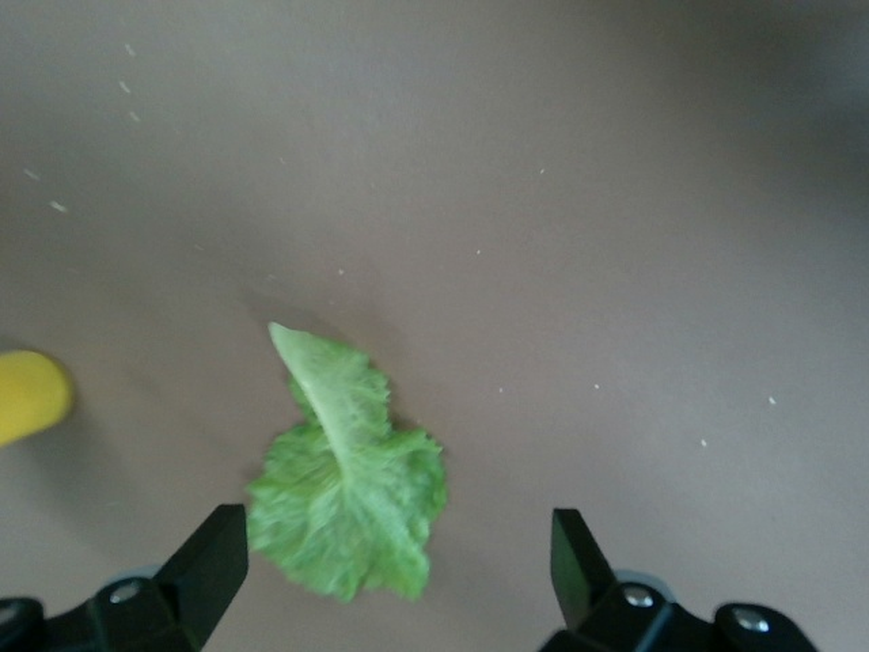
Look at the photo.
**Question:** How distant is the leaf from the gripper fingertips? I need it in cm. Tell me briefly.
**Answer:** The leaf is located 13.8 cm from the end effector's fingertips.

**Question:** Please find the distance between the yellow bottle and the gripper's fingertips. I need it in cm. Tell me briefly.
**Answer:** From the fingertips, the distance to the yellow bottle comes to 24.2 cm.

